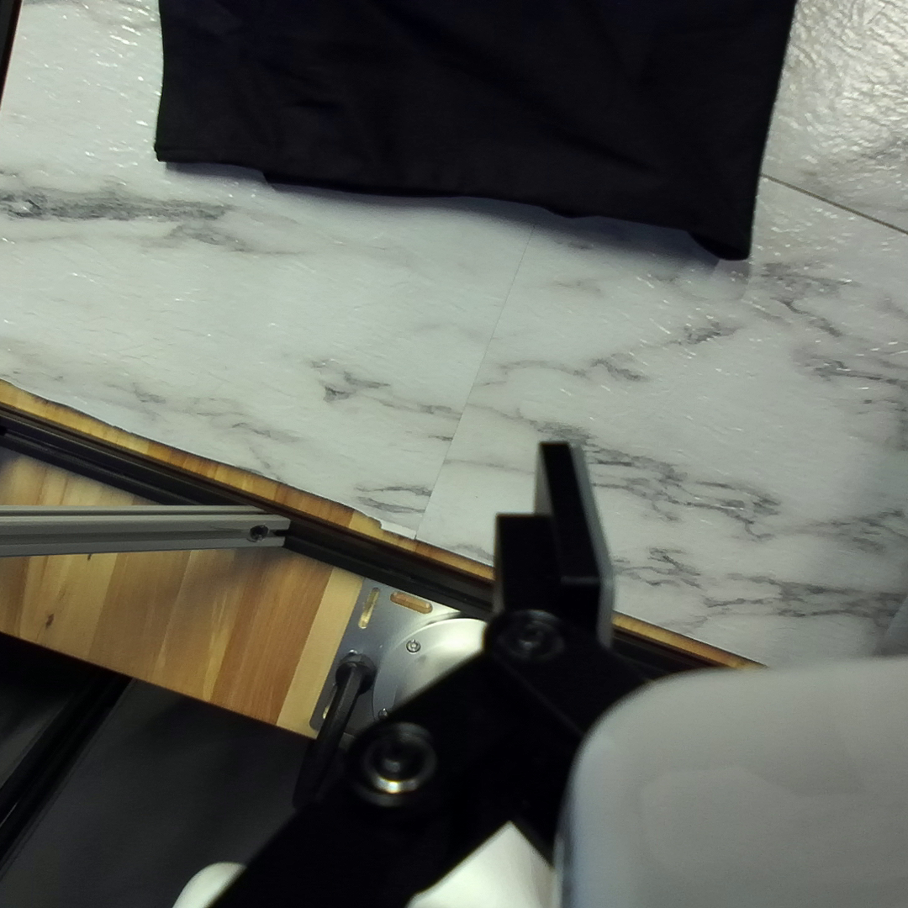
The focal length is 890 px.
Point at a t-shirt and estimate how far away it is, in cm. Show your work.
Pixel: (478, 100)
Opposite edges: (157, 129), (768, 129)
Apparent span = 768 - 157 = 611 px
True span ≈ 34.0 cm
Depth = focal length × true span / apparent span = 890 × 34.0 / 611 = 49.5 cm
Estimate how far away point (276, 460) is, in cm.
55.7
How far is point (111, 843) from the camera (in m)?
0.904
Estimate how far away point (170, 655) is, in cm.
60.8
